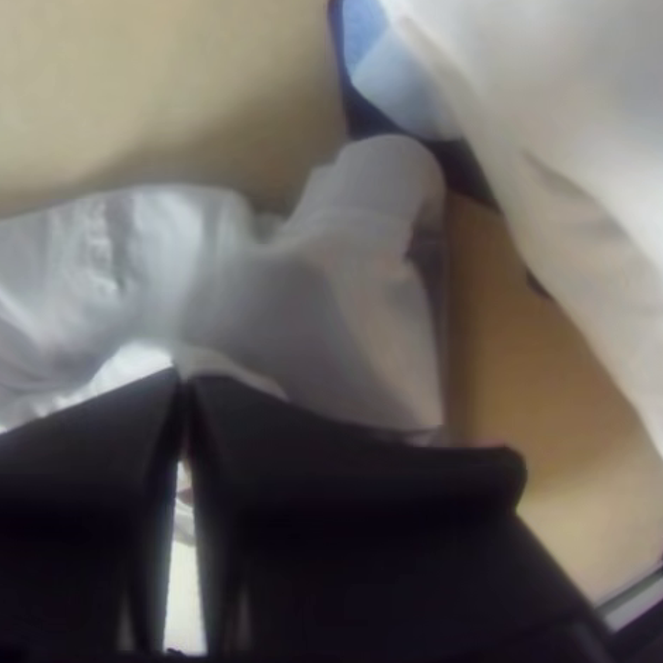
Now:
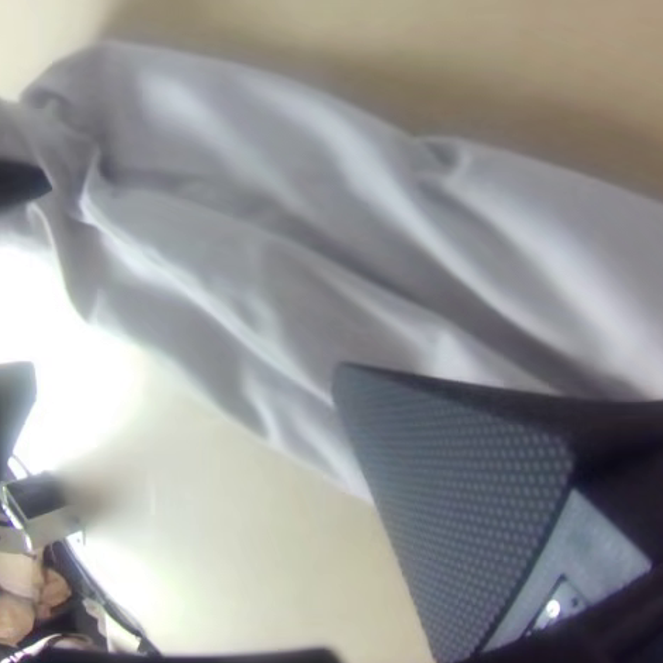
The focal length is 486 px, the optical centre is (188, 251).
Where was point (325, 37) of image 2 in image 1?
out of view
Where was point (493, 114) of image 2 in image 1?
out of view
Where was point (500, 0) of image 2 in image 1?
out of view
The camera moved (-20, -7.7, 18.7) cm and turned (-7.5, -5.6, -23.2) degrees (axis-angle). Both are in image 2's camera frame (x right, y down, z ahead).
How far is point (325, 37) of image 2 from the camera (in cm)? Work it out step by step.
Same point in image 1: out of view, so can't triangulate
Depth: about 18.0 cm
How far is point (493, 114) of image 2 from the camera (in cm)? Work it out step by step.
Same point in image 1: out of view, so can't triangulate
Depth: about 13.4 cm
